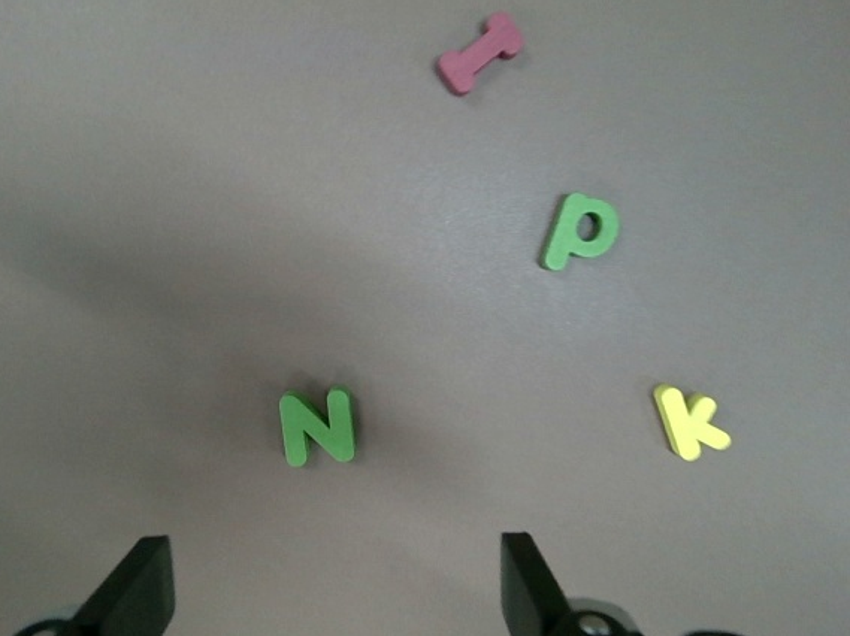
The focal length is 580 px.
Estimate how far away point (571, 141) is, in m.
0.24
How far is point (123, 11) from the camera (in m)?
0.23
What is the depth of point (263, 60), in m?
0.23
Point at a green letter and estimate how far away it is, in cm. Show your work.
Position in the image: (566, 242)
Edge pixels: (553, 227), (609, 247)
Size in pixels = sqrt((609 - 553)^2 + (247 - 227)^2) = 59 px
Real size: about 2.5 cm
Distance from the camera = focal length * real size / size in pixels = 580 * 2.5 / 59 = 24.6 cm
